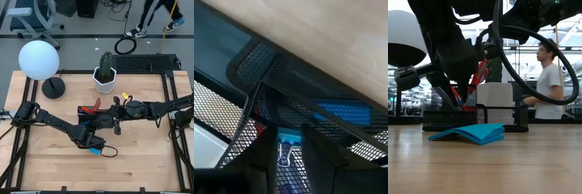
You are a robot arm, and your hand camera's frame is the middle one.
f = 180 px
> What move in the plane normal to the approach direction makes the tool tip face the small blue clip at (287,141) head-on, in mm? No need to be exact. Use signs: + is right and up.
[0, -4]
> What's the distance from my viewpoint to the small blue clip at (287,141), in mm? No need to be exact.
104
